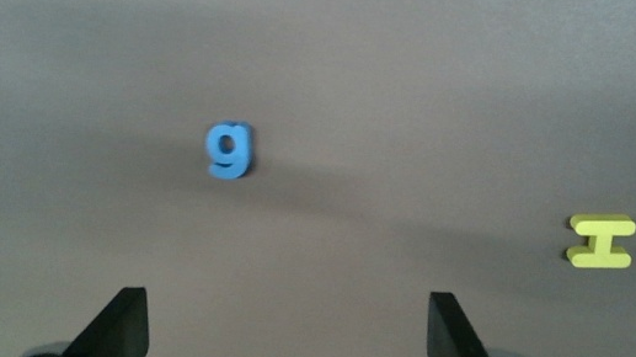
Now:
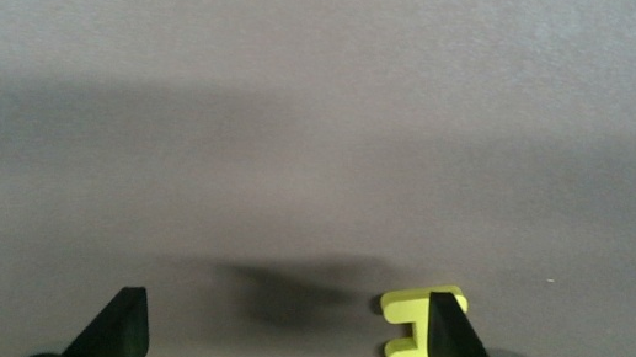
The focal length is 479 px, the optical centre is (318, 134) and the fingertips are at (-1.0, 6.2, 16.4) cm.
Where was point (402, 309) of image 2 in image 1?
[590, 226]
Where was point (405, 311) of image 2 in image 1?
[592, 228]
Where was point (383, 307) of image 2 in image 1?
[573, 224]
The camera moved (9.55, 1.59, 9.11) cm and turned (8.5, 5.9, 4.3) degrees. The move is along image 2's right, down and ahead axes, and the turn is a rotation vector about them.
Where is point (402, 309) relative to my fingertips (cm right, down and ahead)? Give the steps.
In image 1: (590, 226)
Lens distortion: small
Corrected for the turn = (590, 226) rotated by (-8.5, -5.9, -4.3) degrees = (545, 276)
Disparity in x = 545 − 402 = 143 px
Pixels from centre = 545 − 318 = 227 px
Depth = (focal length × move right − pixels from centre × move ahead) ÷ disparity = (479 × 9.55 − 227 × 9.11) ÷ 143 = (4574.45 − 2067.97) ÷ 143 = 2506.48 ÷ 143 = 17.5 cm
Right of the camera = (x − centre x) × depth ÷ focal length = (402 − 318) × 17.5 ÷ 479 = 3.1 cm
Down from the camera = (y − centre y) × depth ÷ focal length = (309 − 134) × 17.5 ÷ 479 = 6.4 cm
Offset = (right, down, depth) − fingertips = (3.1, 6.4, 17.5) − (-1.0, 6.2, 16.4) = (4.1, 0.2, 1.1) cm
Between the fingers? maybe
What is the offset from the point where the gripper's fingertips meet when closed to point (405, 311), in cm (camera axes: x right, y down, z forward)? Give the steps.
In image 1: (592, 228)
Lens distortion: small
Corrected for the turn = (592, 228) rotated by (-8.5, -5.9, -4.3) degrees = (547, 278)
Disparity in x = 547 − 405 = 142 px
Pixels from centre = 547 − 318 = 229 px
Depth = (focal length × move right − pixels from centre × move ahead) ÷ disparity = (479 × 9.55 − 229 × 9.11) ÷ 142 = (4574.45 − 2086.19) ÷ 142 = 2488.26 ÷ 142 = 17.5 cm
Right of the camera = (x − centre x) × depth ÷ focal length = (405 − 318) × 17.5 ÷ 479 = 3.2 cm
Down from the camera = (y − centre y) × depth ÷ focal length = (311 − 134) × 17.5 ÷ 479 = 6.5 cm
Offset = (right, down, depth) − fingertips = (3.2, 6.5, 17.5) − (-1.0, 6.2, 16.4) = (4.2, 0.3, 1.1) cm
Between the fingers? maybe
